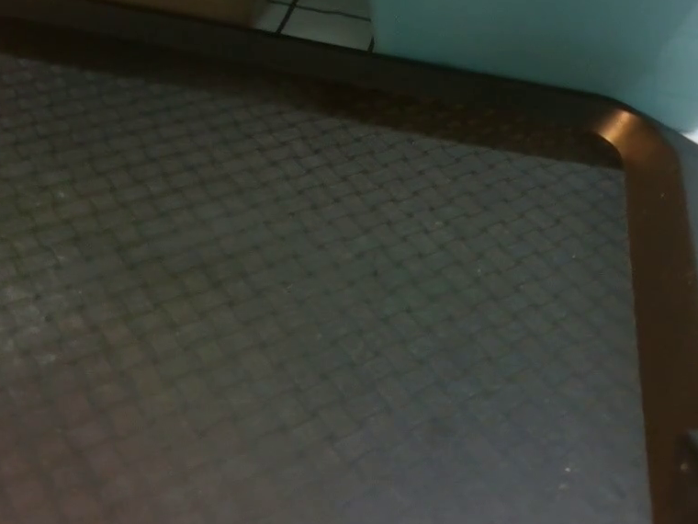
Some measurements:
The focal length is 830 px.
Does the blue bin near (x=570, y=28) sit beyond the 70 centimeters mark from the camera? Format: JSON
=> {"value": false}
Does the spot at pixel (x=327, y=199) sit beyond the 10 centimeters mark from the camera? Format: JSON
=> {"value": true}
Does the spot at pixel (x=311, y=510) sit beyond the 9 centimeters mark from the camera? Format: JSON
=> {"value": true}
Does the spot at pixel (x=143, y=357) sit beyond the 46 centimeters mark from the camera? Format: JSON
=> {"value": false}
